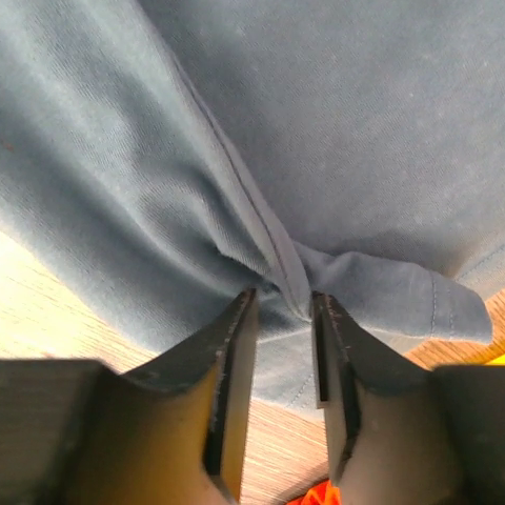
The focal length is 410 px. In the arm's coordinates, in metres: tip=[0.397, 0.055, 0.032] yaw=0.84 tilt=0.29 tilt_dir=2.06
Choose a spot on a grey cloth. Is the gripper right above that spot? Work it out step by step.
Grey cloth: pixel (421, 142)
Where the gripper would land: (284, 294)
Gap right in the image ≈ 0.045 m
Gap up in the image ≈ 0.053 m
Image right, in the arm's axes = (cos(yaw), sin(yaw)) = (cos(0.84), sin(0.84)) = (0.667, 0.745)
Image up, in the arm's axes = (-sin(yaw), cos(yaw)) = (-0.745, 0.667)
Move = gap right × image right + gap up × image up = 0.045 × (0.667, 0.745) + 0.053 × (-0.745, 0.667) = (-0.009, 0.069) m
Target = tip + move = (0.397, 0.055) + (-0.009, 0.069) = (0.388, 0.124) m
Length of the move = √((-0.009)² + 0.069²) = 0.070 m
Lined up (within 0.02 m)? 0.070 ≥ 0.02, so no
